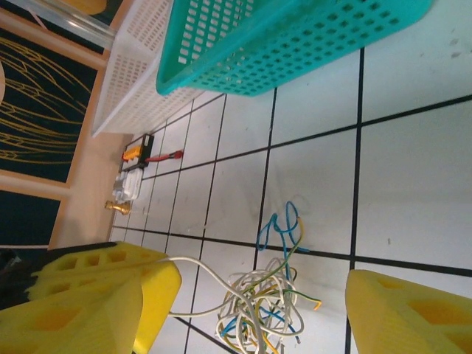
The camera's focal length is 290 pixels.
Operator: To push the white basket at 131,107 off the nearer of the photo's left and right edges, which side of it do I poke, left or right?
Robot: right
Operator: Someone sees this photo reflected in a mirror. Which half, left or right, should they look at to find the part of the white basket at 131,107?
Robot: right
